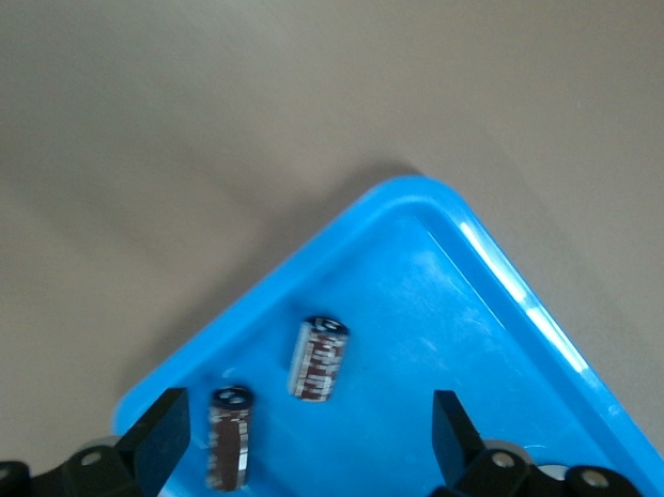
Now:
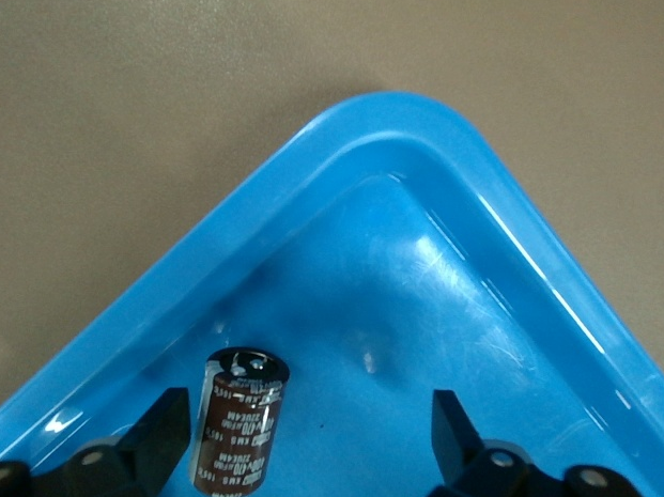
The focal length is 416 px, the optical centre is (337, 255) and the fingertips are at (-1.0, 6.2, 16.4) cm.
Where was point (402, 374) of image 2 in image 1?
[416, 338]
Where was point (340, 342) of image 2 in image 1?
[378, 316]
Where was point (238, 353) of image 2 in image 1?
[318, 319]
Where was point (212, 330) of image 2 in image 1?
[302, 306]
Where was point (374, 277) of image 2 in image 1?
[402, 276]
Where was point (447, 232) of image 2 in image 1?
[446, 251]
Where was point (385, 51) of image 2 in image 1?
[412, 140]
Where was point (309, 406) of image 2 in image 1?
[358, 355]
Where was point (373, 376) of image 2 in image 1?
[398, 338]
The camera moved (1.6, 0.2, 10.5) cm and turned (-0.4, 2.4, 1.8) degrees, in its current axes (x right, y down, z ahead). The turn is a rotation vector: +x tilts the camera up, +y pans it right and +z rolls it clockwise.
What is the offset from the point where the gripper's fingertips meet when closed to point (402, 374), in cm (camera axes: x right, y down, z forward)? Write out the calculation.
Match in image 1: (416, 338)
Lens distortion: small
Corrected for the turn = (416, 338) rotated by (0.4, -2.4, -1.8) degrees = (400, 332)
Disparity in y = 332 - 374 = -42 px
Pixels from centre = 332 - 255 = 77 px
Depth = (focal length · move down - pixels from centre · move ahead) / disparity = (416 · 0.2 - 77 · 10.5) / (-42) = (83.2 - 808.5) / (-42) = -725.3 / (-42) = 17.3 cm
Right of the camera = (x - centre x) · depth / focal length = (402 - 337) · 17.3 / 416 = 2.7 cm
Down from the camera = (y - centre y) · depth / focal length = (374 - 255) · 17.3 / 416 = 4.9 cm
Offset = (right, down, depth) - fingertips = (2.7, 4.9, 17.3) - (-1.0, 6.2, 16.4) = (3.7, -1.3, 0.9) cm
If I closed now, would that point be between the fingertips? maybe
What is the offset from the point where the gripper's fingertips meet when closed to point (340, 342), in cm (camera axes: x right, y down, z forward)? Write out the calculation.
Match in image 1: (378, 316)
Lens distortion: small
Corrected for the turn = (378, 316) rotated by (0.4, -2.4, -1.8) degrees = (362, 312)
Disparity in y = 312 - 342 = -30 px
Pixels from centre = 312 - 255 = 57 px
Depth = (focal length · move down - pixels from centre · move ahead) / disparity = (416 · 0.2 - 57 · 10.5) / (-30) = (83.2 - 598.5) / (-30) = -515.3 / (-30) = 17.2 cm
Right of the camera = (x - centre x) · depth / focal length = (340 - 337) · 17.2 / 416 = 0.1 cm
Down from the camera = (y - centre y) · depth / focal length = (342 - 255) · 17.2 / 416 = 3.6 cm
Offset = (right, down, depth) - fingertips = (0.1, 3.6, 17.2) - (-1.0, 6.2, 16.4) = (1.1, -2.6, 0.8) cm
If I closed now, would that point be between the fingertips? no
